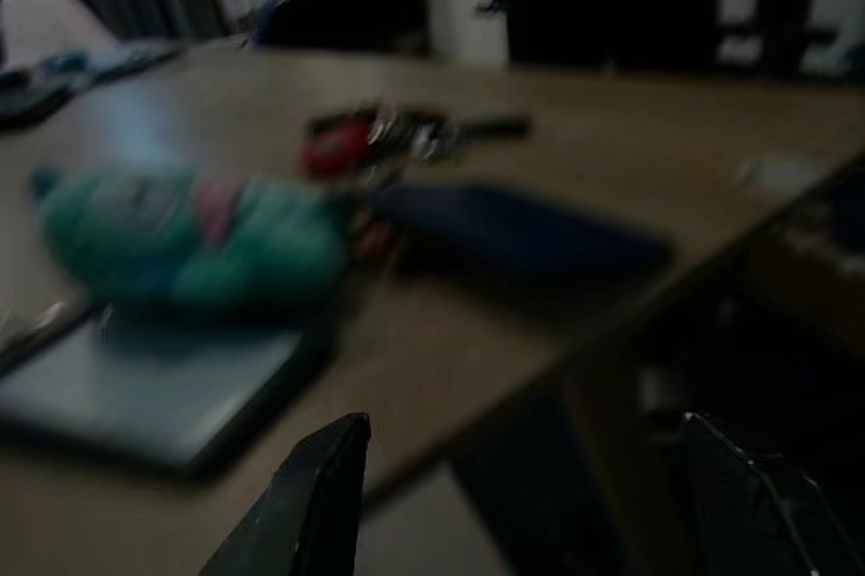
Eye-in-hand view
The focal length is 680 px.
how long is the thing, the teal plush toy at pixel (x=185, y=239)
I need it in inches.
3.7 inches

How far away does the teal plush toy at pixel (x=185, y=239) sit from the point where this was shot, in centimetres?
21.5 centimetres

